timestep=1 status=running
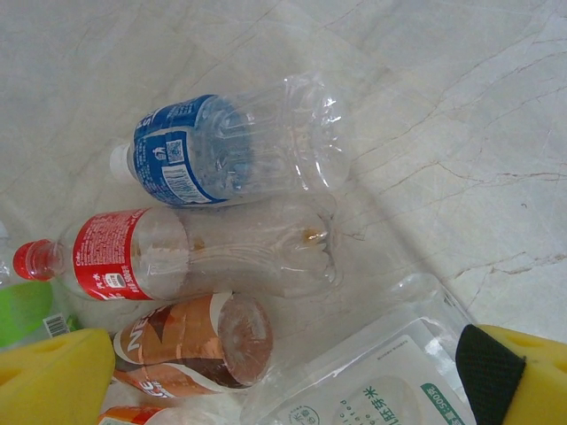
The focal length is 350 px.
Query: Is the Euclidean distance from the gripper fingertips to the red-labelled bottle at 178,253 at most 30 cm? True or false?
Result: true
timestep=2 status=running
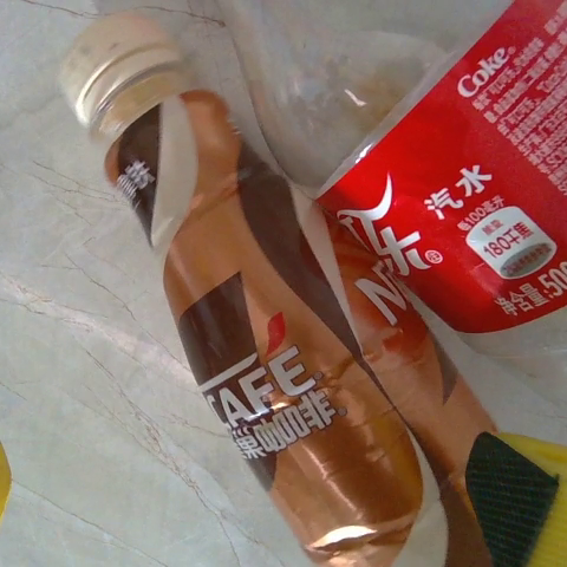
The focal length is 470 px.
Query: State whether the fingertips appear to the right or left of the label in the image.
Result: left
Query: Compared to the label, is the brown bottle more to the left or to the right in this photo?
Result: left
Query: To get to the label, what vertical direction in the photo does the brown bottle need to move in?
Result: up
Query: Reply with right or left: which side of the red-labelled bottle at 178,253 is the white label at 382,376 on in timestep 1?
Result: right
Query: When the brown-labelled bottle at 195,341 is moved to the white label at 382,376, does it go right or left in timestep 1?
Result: right
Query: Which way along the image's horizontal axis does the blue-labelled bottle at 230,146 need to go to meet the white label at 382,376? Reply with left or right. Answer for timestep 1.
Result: right
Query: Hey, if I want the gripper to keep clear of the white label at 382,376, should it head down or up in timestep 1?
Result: up
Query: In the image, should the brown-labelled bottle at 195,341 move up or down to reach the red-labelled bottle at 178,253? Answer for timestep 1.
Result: up
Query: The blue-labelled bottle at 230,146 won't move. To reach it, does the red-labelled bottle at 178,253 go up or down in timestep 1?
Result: up
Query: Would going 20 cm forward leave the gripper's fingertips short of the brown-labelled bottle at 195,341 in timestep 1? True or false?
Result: false
